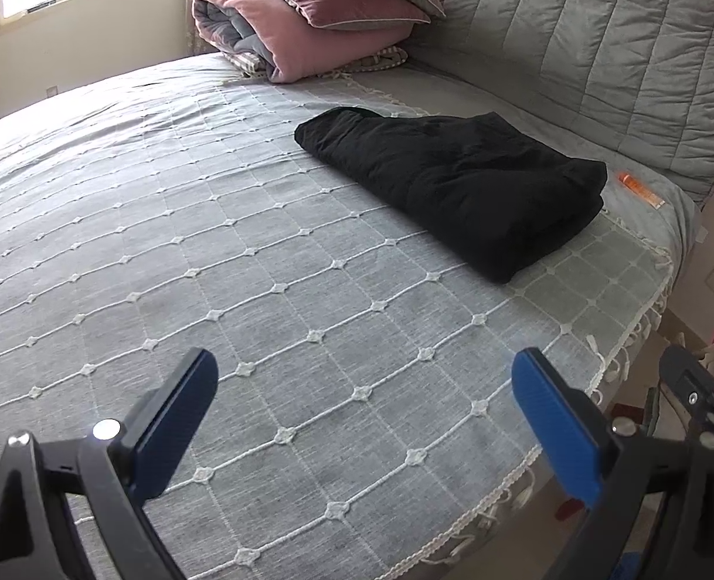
- the spot at [473, 38] depth: 31.7 inches.
- farther from lens, the black garment near [460, 176] or the spot at [408, 546]: The black garment near [460, 176].
- viewer distance to the spot at [424, 311]: 13.8 inches.
- range the grey bedspread near [143, 235] to the spot at [408, 546]: 17.2 inches.
